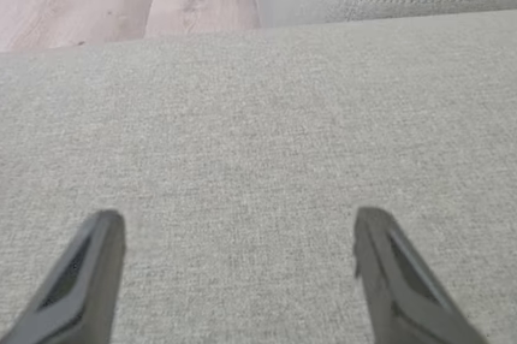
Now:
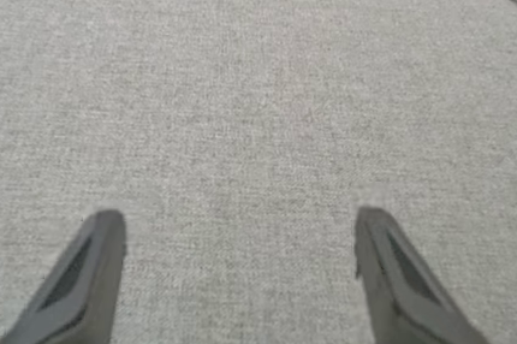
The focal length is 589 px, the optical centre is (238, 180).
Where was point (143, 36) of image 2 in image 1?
[150, 231]
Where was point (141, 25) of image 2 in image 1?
[147, 216]
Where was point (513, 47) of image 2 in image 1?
out of view
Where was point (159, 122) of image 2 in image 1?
out of view
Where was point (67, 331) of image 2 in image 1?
on the gripper
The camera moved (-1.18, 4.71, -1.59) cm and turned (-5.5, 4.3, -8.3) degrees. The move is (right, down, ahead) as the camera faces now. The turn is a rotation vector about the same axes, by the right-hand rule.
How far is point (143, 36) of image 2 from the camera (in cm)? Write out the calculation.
Same point in image 1: (150, 231)
Lens distortion: small
Without the rotation = (150, 231) rotated by (5.5, -4.3, 8.3) degrees = (102, 158)
Disparity in y = 158 - 36 = 122 px
Pixels from centre = 158 - 180 = -22 px
Depth = (focal length · move down - pixels from centre · move ahead) / disparity = (589 · 4.71 - (-22) · (-1.59)) / 122 = (2774.19 - 34.98) / 122 = 2739.21 / 122 = 22.5 cm
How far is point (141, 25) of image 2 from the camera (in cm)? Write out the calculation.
Same point in image 1: (147, 216)
Lens distortion: small
Without the rotation = (147, 216) rotated by (5.5, -4.3, 8.3) degrees = (101, 143)
Disparity in y = 143 - 25 = 118 px
Pixels from centre = 143 - 180 = -37 px
Depth = (focal length · move down - pixels from centre · move ahead) / disparity = (589 · 4.71 - (-37) · (-1.59)) / 118 = (2774.19 - 58.83) / 118 = 2715.36 / 118 = 23.0 cm
